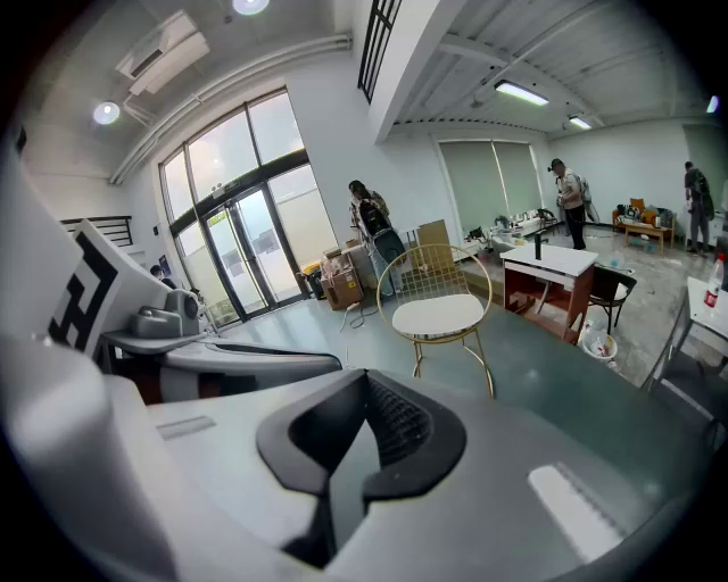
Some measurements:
### distance camera the point at (463,201)
Give it in cm. Number only.
284

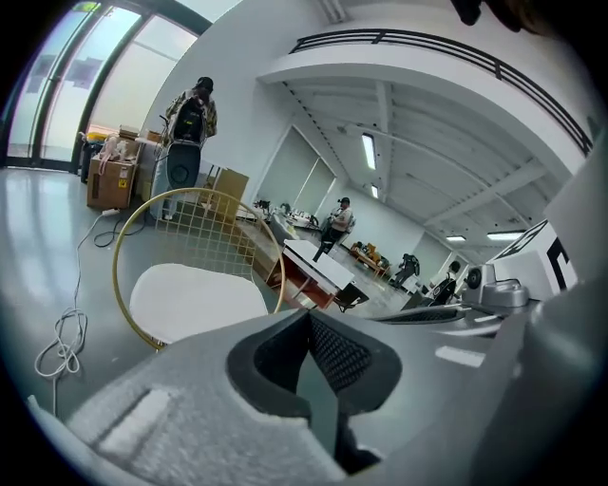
### distance camera the point at (222,175)
Give it in cm. Number only.
209

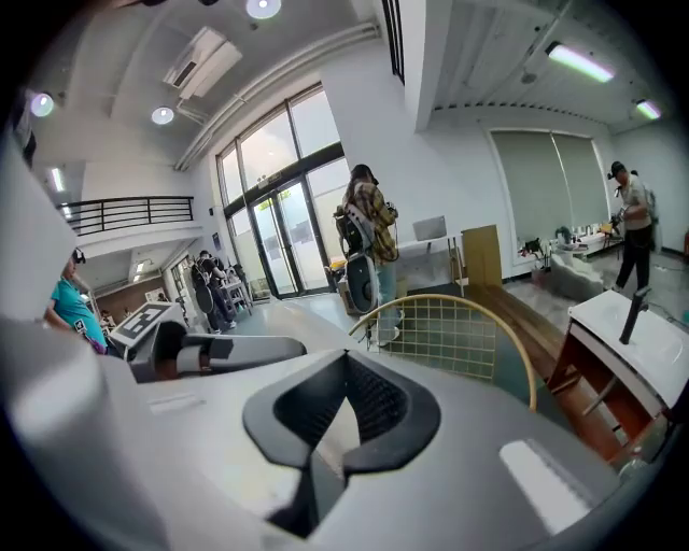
### distance camera the point at (311,306)
Give it in cm. Number only.
268

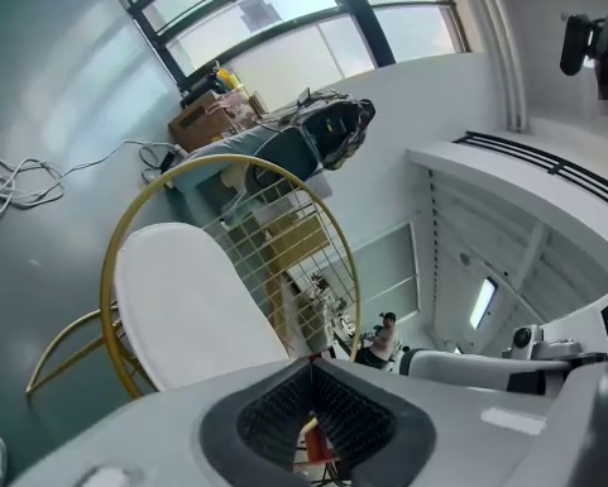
### distance camera the point at (276,351)
Give it in cm. Number only.
37

